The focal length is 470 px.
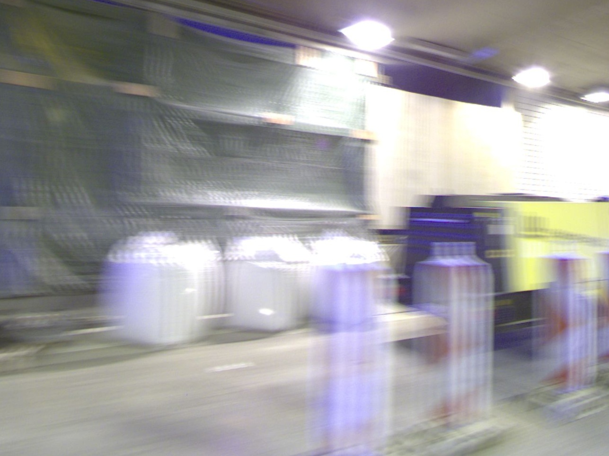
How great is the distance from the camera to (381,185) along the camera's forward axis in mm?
8485

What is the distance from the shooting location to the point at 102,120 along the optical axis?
6218mm

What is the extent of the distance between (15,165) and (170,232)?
202 centimetres

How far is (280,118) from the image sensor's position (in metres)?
7.46

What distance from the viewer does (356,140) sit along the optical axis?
821 centimetres

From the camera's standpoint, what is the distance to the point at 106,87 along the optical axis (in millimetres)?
6133

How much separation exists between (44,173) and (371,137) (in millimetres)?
5203

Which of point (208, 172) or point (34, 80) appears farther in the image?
point (208, 172)

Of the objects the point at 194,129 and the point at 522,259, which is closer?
the point at 522,259

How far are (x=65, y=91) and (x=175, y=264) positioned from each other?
274 cm

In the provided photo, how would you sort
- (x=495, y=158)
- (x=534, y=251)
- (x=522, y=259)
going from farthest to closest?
(x=495, y=158), (x=522, y=259), (x=534, y=251)

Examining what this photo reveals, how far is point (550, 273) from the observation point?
12.7ft

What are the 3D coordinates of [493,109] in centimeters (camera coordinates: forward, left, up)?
(991, -405, 243)

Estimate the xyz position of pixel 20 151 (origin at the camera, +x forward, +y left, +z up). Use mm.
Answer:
(5682, 3470, 898)

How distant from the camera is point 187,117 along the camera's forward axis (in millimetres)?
6753

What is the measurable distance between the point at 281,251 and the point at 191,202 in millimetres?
1660

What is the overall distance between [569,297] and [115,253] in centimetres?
526

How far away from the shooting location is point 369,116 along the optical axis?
27.2ft

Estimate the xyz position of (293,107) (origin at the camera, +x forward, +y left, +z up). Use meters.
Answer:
(7.58, 0.18, 1.90)

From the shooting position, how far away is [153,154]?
6525 mm

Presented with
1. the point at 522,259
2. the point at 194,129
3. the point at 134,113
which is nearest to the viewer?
the point at 522,259

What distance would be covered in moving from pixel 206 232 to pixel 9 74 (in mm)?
3066

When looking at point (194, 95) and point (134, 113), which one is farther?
point (194, 95)
